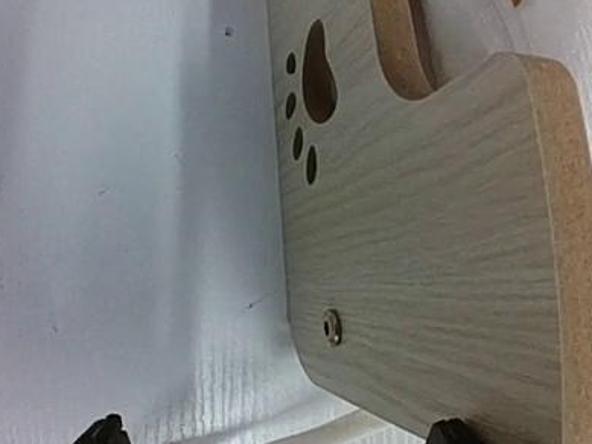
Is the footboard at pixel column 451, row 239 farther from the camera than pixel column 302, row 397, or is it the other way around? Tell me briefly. The more distant is pixel column 302, row 397.
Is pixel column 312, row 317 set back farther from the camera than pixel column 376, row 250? Yes.
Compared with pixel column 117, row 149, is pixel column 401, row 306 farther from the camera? No.
